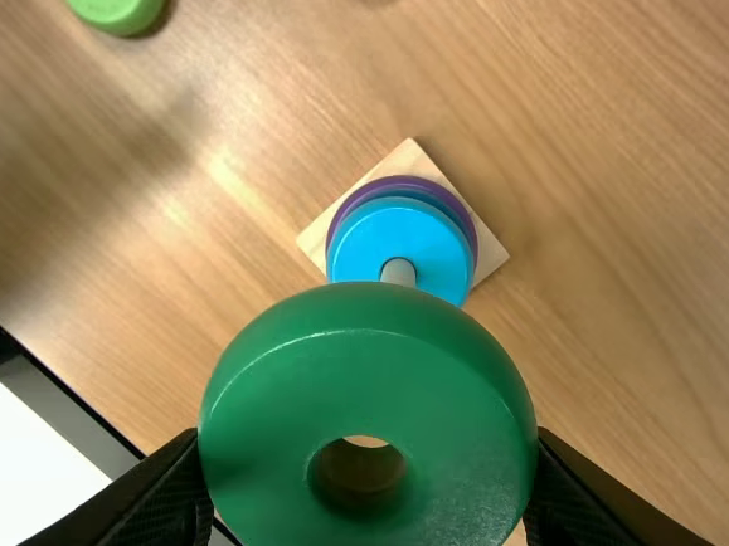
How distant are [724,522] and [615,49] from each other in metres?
0.303

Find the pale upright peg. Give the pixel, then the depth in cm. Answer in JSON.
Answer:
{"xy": [398, 272], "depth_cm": 19.3}

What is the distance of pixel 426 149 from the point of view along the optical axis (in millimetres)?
270

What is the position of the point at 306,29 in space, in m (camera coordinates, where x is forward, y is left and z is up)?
(0.260, 0.031, 0.130)

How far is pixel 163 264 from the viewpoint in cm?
29.7

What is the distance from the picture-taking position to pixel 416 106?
0.265m

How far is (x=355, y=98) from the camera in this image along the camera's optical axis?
26.6cm

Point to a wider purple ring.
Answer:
(401, 180)

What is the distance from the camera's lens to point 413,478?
3.22 inches

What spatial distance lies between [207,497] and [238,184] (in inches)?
8.59

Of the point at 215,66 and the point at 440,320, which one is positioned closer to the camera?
the point at 440,320

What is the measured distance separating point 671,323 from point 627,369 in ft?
0.119

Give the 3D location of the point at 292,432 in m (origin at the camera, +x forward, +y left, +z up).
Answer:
(0.078, 0.012, -0.026)

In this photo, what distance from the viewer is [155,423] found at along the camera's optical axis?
323 millimetres

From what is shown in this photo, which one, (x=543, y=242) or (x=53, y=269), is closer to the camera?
(x=543, y=242)

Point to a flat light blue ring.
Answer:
(373,233)

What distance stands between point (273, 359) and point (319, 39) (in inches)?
9.12

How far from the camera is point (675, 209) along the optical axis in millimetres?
267

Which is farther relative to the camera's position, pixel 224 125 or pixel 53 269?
pixel 53 269

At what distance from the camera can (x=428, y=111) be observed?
265 millimetres
